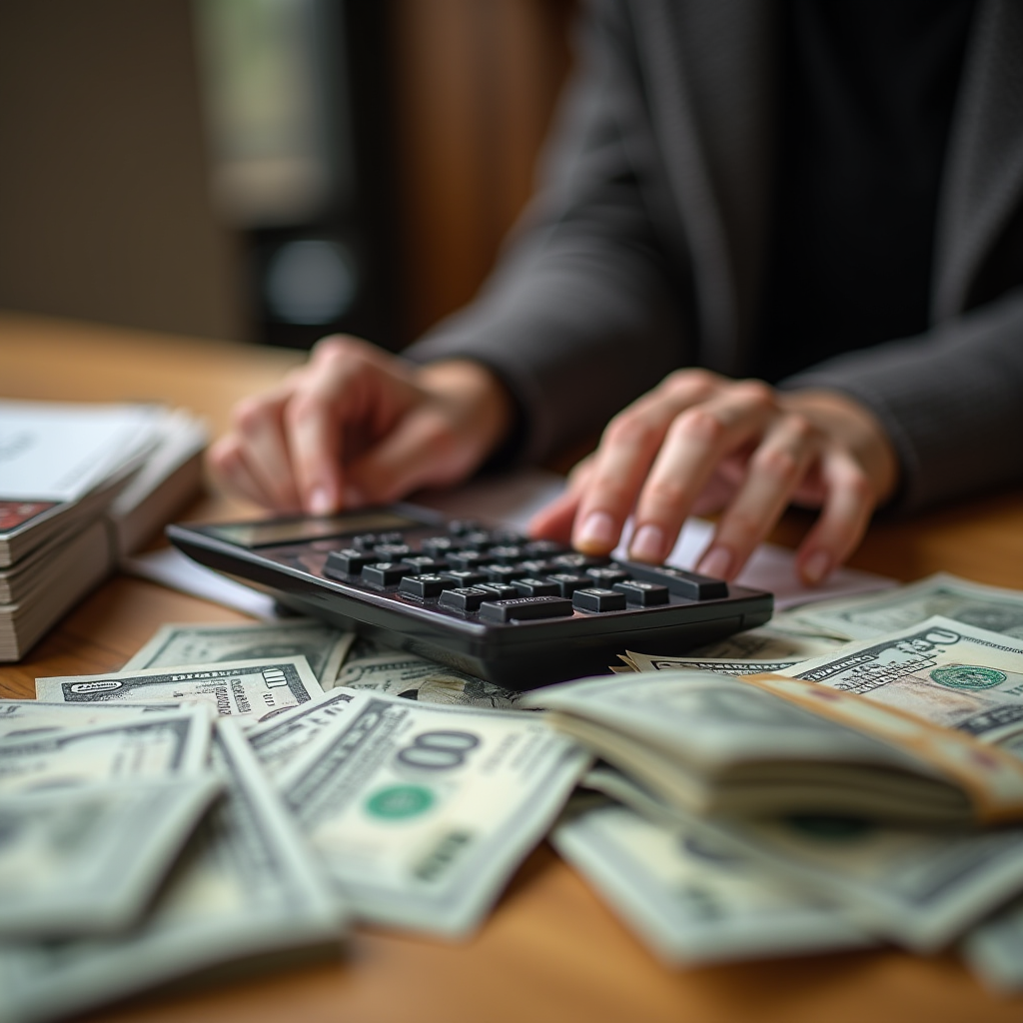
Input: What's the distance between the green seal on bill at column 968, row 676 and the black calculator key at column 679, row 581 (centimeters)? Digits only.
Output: 7.4
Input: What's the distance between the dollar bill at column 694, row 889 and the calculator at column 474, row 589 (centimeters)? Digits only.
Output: 10.7
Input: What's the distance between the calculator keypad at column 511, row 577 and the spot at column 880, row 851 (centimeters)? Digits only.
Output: 12.9
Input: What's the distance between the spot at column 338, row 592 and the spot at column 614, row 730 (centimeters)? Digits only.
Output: 10.0
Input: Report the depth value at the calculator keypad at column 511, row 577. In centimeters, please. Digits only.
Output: 39.1
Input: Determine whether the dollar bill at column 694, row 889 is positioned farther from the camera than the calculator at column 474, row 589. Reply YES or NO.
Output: NO.
